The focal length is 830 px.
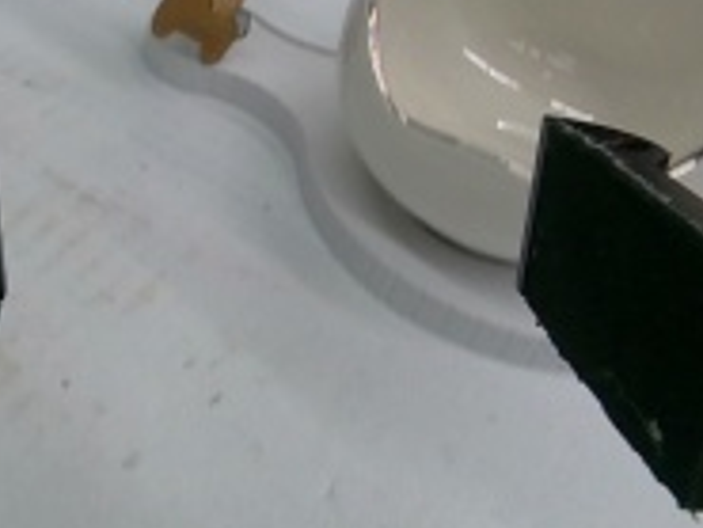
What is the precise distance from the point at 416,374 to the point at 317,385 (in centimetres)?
3.4

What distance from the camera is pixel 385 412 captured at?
260mm

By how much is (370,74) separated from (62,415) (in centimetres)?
13.7

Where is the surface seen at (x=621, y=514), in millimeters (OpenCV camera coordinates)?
(75, 71, 258)

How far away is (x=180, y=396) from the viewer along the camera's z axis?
244 mm

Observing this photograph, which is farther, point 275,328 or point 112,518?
point 275,328

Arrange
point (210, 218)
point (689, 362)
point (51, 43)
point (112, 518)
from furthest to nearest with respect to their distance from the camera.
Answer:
point (51, 43)
point (210, 218)
point (112, 518)
point (689, 362)

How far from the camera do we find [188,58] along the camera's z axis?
0.34m

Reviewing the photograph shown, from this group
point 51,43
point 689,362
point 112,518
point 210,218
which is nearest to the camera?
point 689,362

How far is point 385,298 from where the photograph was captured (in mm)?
290

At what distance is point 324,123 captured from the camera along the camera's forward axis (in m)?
0.33

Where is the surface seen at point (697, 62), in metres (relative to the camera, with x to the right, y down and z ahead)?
(0.115, -0.069, 0.301)

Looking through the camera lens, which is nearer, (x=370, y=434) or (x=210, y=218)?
(x=370, y=434)

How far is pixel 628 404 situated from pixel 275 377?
168 mm

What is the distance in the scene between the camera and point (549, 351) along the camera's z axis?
0.28 metres

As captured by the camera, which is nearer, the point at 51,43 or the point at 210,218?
the point at 210,218

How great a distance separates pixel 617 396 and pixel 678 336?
13mm

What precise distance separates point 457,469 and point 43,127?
19.7 cm

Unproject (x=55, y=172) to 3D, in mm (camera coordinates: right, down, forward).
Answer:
(-111, -34, 295)

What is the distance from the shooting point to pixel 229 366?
0.26m

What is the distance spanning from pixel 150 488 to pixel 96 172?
0.428 ft

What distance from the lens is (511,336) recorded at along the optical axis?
0.28 meters

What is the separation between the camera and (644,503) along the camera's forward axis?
0.26 metres
